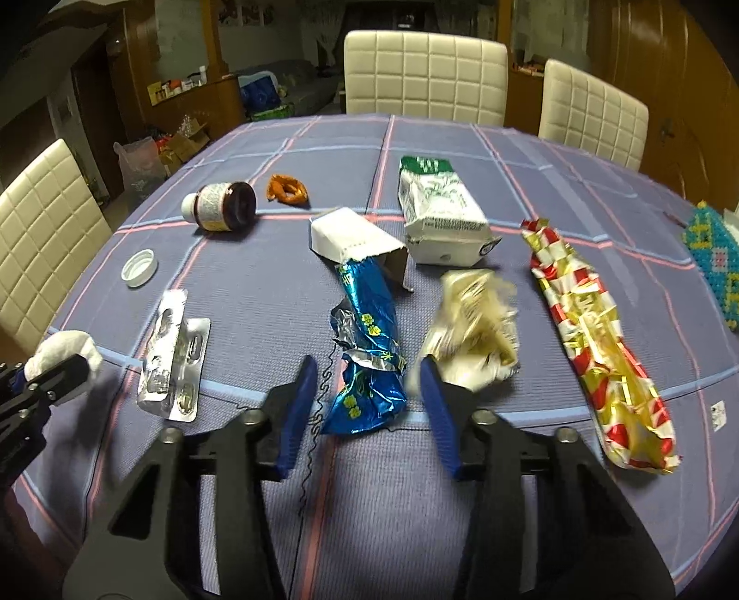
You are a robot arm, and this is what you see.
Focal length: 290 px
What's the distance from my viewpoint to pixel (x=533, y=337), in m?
0.158 metres
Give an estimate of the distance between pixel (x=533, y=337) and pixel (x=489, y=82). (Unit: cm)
66.2 centimetres
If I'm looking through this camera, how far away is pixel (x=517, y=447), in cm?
6.2 centimetres
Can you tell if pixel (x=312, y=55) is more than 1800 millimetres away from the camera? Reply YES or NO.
YES
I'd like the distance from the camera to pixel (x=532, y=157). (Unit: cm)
36.0 centimetres
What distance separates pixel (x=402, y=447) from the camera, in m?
0.122 metres
